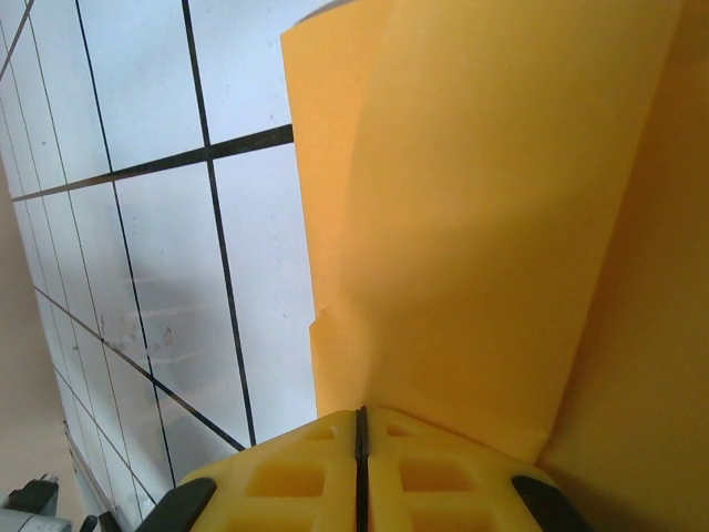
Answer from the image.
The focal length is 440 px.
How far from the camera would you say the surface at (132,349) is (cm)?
In this image, the depth of the surface at (132,349) is roughly 23.7cm.
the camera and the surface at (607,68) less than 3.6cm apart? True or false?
False
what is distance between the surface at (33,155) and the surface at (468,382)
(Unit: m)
The estimated distance from the surface at (468,382) to the surface at (33,155) is 0.390m.
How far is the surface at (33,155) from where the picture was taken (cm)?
Relative to the camera, the surface at (33,155) sits at a depth of 33.6cm.
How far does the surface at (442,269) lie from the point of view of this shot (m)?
The surface at (442,269) sits 0.072m from the camera.
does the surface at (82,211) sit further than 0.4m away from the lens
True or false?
False
